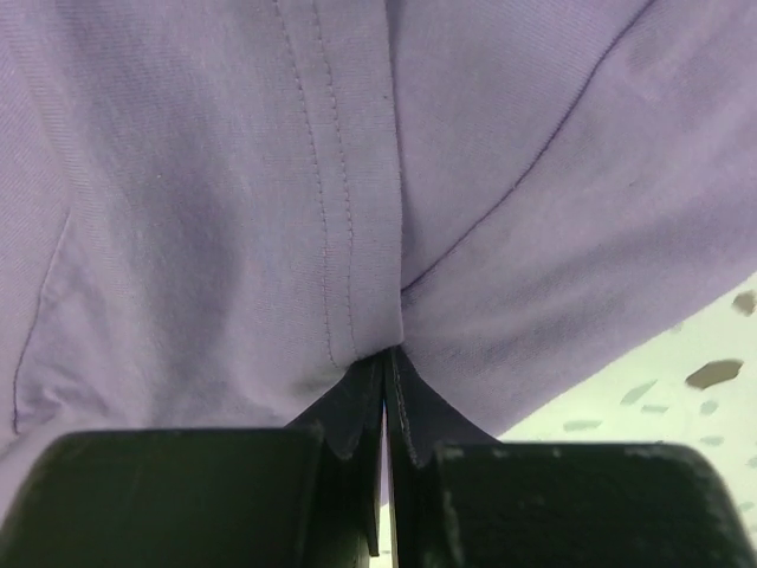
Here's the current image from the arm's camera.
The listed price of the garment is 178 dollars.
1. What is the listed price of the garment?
The listed price of the garment is 178 dollars.
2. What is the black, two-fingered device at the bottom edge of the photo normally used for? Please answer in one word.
Gripping
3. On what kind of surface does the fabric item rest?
A pale surface with spots
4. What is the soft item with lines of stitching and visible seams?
A piece of clothing
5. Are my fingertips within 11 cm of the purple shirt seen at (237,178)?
Yes
